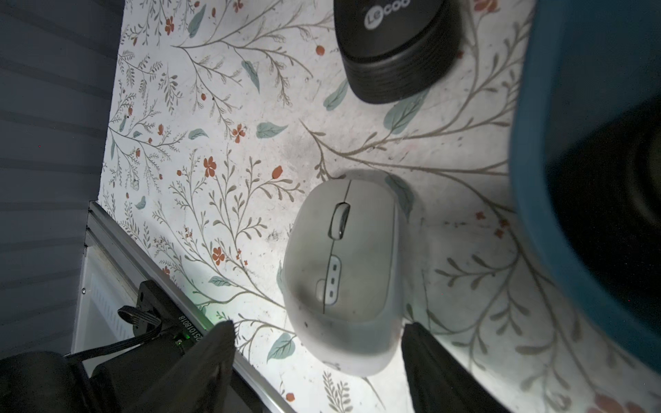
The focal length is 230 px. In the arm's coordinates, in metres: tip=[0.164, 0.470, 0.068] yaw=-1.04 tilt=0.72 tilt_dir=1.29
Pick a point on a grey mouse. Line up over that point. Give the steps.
Grey mouse: at (342, 268)
Where the gripper would land: (334, 323)
Offset right in the picture ~ 0.002 m
Offset up in the picture ~ 0.022 m
Picture right, in the arm's axes = (cos(yaw), sin(yaw)) = (cos(-1.04), sin(-1.04)) = (0.506, -0.862)
Picture up, in the arm's axes = (-sin(yaw), cos(yaw)) = (0.862, 0.506)
Move = offset right * picture right + offset up * picture up = 0.002 * (0.506, -0.862) + 0.022 * (0.862, 0.506) = (0.020, 0.009) m
New position = tip + move = (0.164, 0.470) + (0.020, 0.009) = (0.184, 0.479) m
Length of the move = sqrt(0.020**2 + 0.009**2) = 0.022 m
Lined up before moving (within 0.02 m)? 0.022 >= 0.02, so no
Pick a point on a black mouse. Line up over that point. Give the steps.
Black mouse: at (397, 53)
Where the gripper would land: (334, 323)
Offset right in the picture ~ 0.026 m
Offset up in the picture ~ 0.113 m
Picture right, in the arm's axes = (cos(yaw), sin(yaw)) = (cos(-1.04), sin(-1.04)) = (0.506, -0.862)
Picture up, in the arm's axes = (-sin(yaw), cos(yaw)) = (0.862, 0.506)
Move = offset right * picture right + offset up * picture up = 0.026 * (0.506, -0.862) + 0.113 * (0.862, 0.506) = (0.111, 0.035) m
New position = tip + move = (0.164, 0.470) + (0.111, 0.035) = (0.275, 0.505) m
Length of the move = sqrt(0.111**2 + 0.035**2) = 0.116 m
Lined up before moving (within 0.02 m)? 0.116 >= 0.02, so no
